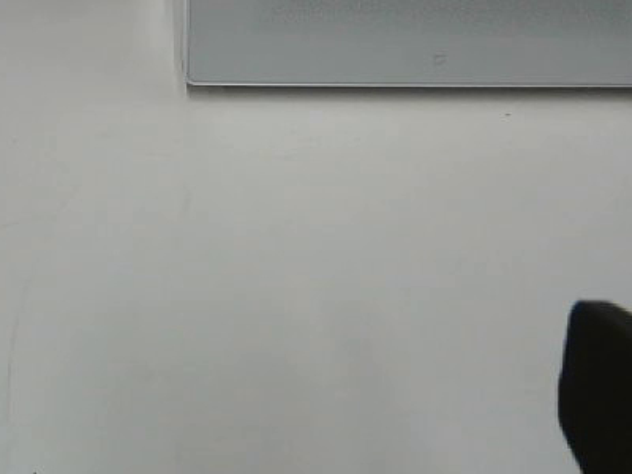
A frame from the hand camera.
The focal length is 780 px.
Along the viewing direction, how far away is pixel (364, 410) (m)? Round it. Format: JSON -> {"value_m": 0.42}
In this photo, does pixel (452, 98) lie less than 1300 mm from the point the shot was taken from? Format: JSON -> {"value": true}
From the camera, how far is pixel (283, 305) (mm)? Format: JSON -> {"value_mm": 450}
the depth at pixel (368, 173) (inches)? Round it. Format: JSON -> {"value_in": 21}
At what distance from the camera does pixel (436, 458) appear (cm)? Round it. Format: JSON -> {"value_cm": 41}
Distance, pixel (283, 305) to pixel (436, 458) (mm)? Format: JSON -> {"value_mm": 115}
